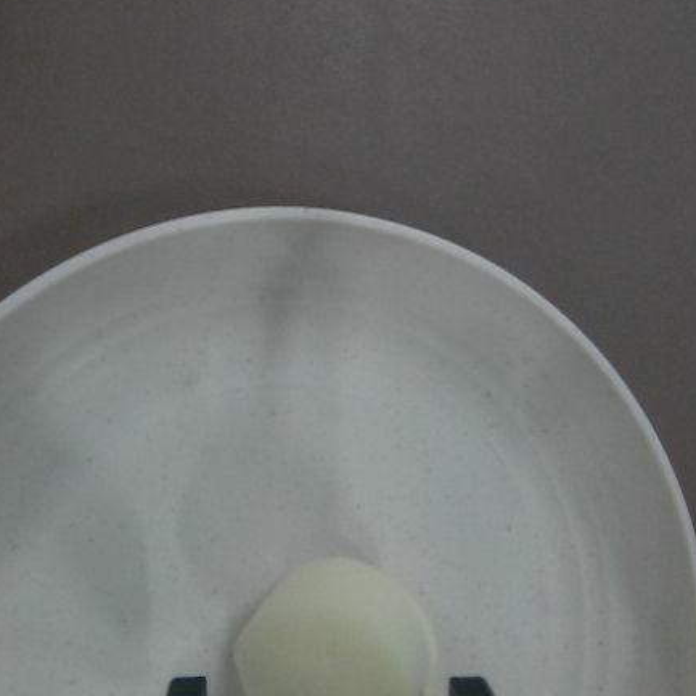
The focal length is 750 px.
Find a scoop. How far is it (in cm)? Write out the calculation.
Pixel: (336, 630)
Edges: (245, 626), (429, 626)
Size in the image = 429 - 245 = 184 px
Actual size: about 4.5 cm
Distance from the camera = focal length * actual size / size in the image = 750 * 4.5 / 184 = 18.3 cm
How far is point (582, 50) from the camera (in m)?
0.210
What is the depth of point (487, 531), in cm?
18.8
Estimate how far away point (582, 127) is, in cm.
20.9
